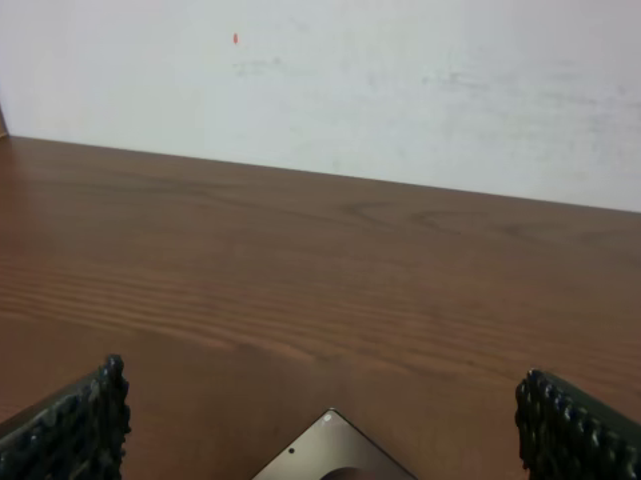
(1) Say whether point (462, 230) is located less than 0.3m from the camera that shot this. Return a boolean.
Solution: false
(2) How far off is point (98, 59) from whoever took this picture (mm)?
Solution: 579mm
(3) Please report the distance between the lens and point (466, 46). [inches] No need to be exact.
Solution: 20in
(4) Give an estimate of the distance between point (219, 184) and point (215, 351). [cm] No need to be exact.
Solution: 29cm
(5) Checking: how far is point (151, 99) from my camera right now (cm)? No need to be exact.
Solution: 60cm
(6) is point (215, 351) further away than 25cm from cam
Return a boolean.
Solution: true
